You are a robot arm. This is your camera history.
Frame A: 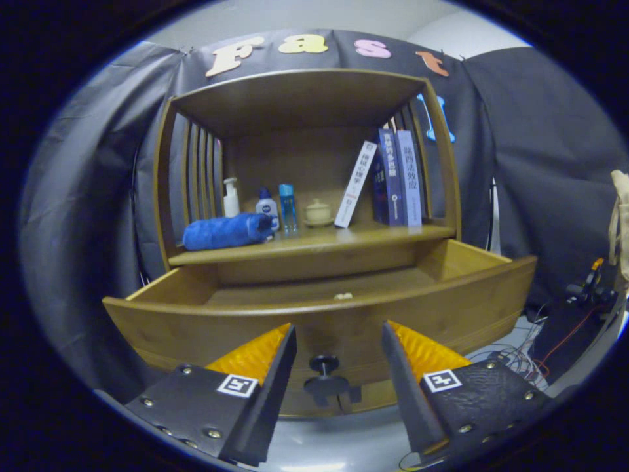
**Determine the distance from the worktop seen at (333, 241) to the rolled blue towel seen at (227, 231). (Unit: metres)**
0.194 metres

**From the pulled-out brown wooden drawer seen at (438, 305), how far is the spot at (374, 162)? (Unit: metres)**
0.477 metres

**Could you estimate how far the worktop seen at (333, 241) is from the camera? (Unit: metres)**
0.353 metres

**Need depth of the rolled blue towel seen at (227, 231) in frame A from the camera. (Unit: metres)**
0.373 metres

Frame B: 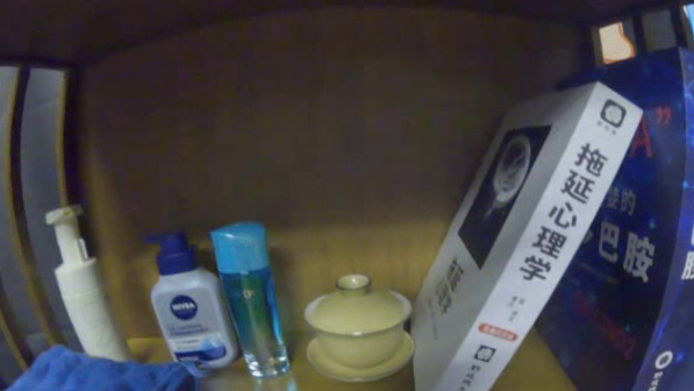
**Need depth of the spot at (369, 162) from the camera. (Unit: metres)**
0.341 metres

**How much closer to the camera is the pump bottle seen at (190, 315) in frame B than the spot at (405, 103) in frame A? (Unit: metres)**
0.135 metres

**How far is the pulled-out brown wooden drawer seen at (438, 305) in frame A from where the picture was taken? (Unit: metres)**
0.152 metres

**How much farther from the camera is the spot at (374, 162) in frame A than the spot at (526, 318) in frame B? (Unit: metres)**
0.352 metres

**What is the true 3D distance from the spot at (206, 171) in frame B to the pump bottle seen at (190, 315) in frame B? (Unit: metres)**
0.147 metres

